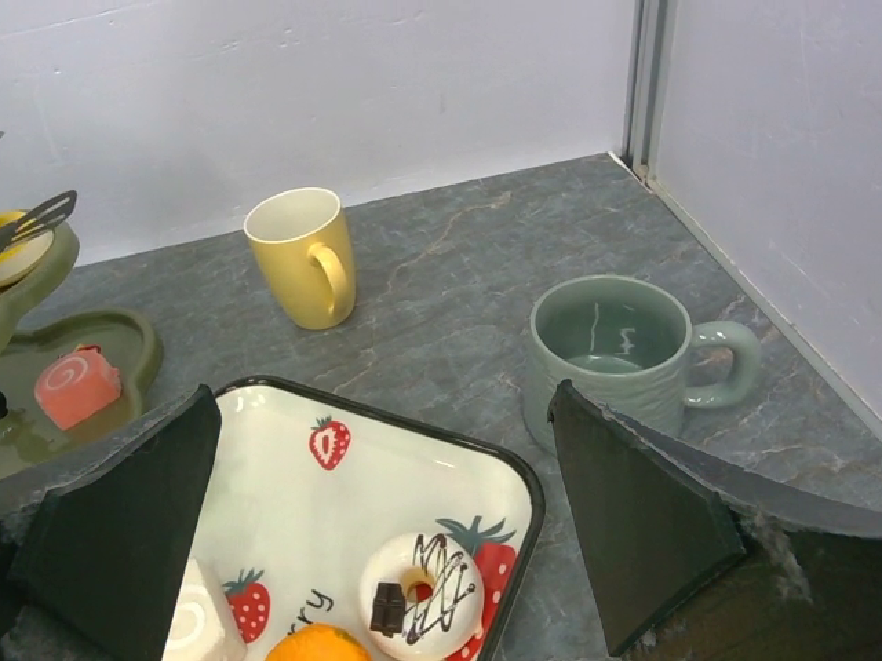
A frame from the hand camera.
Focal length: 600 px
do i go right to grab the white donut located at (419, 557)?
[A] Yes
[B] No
[A] Yes
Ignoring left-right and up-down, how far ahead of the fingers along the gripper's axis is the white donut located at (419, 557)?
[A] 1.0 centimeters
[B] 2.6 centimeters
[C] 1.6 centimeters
[B] 2.6 centimeters
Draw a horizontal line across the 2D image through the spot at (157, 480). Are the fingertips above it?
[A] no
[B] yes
[B] yes
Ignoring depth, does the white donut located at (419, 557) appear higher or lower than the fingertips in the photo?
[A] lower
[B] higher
[A] lower
